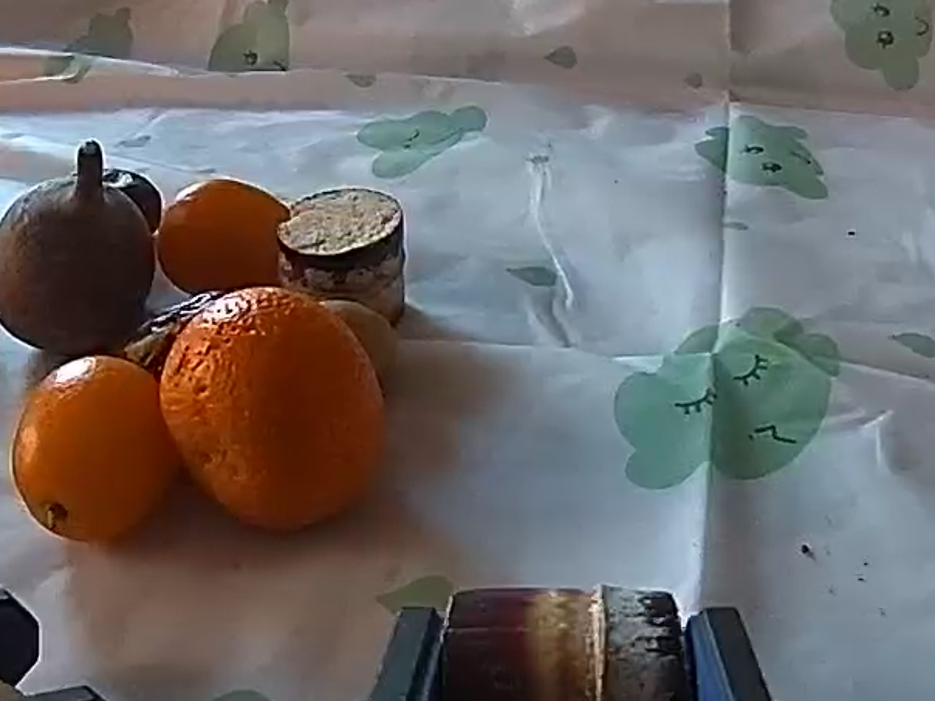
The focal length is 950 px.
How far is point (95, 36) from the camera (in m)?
0.423
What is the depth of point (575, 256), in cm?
26.6
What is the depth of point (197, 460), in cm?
17.0
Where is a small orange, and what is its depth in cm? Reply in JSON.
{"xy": [268, 389], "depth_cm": 16.2}
